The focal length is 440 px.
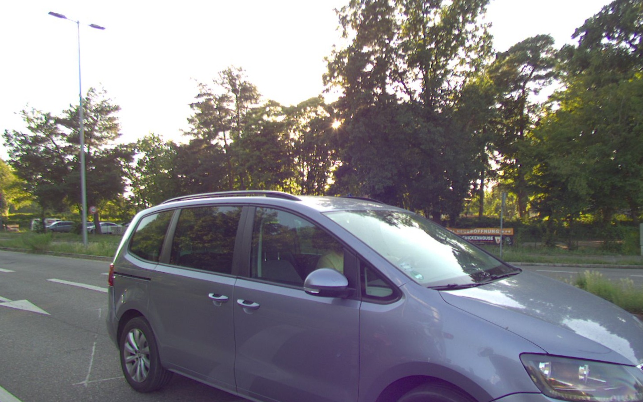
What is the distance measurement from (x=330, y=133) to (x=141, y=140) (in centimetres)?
5787

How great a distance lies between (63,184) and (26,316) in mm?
46716

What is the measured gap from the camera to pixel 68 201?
43.8 meters

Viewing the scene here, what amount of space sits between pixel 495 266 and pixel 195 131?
63870 mm

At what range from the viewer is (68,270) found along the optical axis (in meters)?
14.1

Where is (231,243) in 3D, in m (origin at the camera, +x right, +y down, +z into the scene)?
(-0.71, 0.32, 3.51)

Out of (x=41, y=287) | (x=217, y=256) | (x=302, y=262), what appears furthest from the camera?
(x=41, y=287)

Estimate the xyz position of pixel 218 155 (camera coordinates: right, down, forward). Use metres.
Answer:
(-12.49, -5.38, 54.76)

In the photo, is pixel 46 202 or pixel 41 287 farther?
pixel 46 202

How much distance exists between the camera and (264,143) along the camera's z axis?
51405 millimetres

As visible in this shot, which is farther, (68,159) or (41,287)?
(68,159)

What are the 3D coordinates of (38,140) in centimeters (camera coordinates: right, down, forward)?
(-2722, -565, 4388)

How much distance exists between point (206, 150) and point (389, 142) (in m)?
36.6

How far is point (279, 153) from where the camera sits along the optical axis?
5254 centimetres

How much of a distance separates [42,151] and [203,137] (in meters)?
17.2

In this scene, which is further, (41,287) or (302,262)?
(41,287)

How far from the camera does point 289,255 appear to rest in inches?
167

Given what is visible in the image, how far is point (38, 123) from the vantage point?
45734mm

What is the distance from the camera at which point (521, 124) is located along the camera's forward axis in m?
44.3

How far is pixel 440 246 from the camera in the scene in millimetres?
3670

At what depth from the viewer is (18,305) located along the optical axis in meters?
8.18

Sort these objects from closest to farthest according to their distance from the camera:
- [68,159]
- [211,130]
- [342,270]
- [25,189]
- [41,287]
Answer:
1. [342,270]
2. [41,287]
3. [25,189]
4. [68,159]
5. [211,130]

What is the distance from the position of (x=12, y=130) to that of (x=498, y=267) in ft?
160
